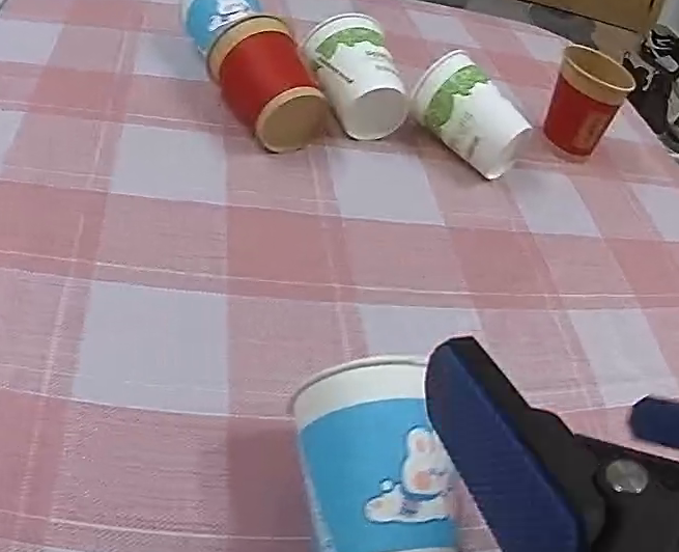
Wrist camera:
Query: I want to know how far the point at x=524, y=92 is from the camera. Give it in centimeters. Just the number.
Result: 63.1
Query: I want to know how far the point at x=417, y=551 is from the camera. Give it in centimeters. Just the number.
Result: 22.1
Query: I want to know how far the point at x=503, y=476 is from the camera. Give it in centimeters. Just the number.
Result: 9.6
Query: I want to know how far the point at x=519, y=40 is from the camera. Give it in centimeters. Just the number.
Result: 74.0
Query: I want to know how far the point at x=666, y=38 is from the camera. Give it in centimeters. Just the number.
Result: 237.2
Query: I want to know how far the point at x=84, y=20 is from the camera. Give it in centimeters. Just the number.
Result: 51.9
